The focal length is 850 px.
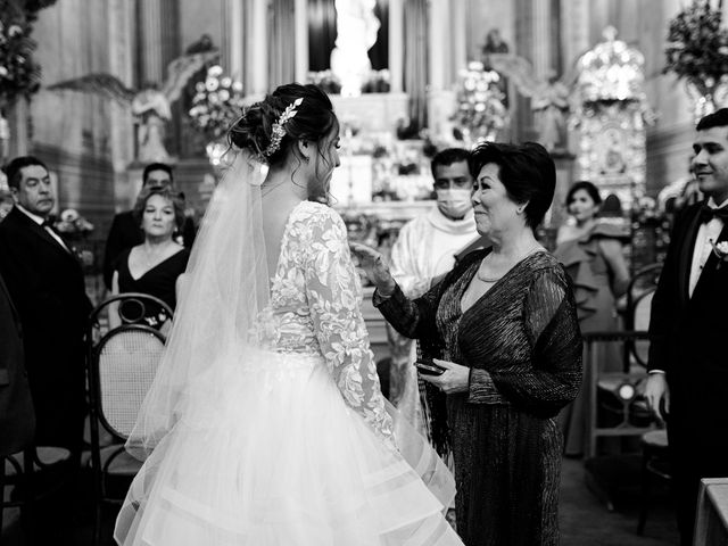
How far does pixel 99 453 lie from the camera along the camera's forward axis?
11.3 feet

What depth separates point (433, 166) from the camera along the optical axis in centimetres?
369

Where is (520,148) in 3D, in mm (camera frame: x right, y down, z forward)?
(453, -361, 2457)

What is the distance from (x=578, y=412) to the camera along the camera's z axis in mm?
5344

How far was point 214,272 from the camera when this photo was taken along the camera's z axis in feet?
7.52

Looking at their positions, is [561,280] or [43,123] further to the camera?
[43,123]

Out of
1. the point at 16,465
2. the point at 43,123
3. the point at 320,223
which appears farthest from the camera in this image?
the point at 43,123

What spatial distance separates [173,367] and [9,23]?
8.85 metres

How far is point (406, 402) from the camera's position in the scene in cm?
377

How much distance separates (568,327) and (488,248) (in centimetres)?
42

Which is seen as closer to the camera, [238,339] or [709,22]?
[238,339]

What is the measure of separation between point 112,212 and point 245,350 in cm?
1319

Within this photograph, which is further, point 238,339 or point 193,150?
point 193,150

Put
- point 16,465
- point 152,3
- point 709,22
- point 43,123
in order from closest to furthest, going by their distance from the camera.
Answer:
point 16,465, point 709,22, point 43,123, point 152,3

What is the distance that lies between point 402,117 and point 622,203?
155 inches

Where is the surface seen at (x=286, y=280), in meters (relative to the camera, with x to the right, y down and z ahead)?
(-0.20, 0.02, 2.18)

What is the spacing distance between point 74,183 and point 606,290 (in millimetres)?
10600

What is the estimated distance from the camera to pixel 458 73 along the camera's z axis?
46.1 ft

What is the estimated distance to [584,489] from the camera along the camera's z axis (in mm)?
4723

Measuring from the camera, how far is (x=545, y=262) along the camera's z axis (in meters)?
2.43

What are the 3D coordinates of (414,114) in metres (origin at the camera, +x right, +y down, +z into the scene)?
(0.87, -2.73, 14.61)

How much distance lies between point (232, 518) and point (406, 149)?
11462 millimetres

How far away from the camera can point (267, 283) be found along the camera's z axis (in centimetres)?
222
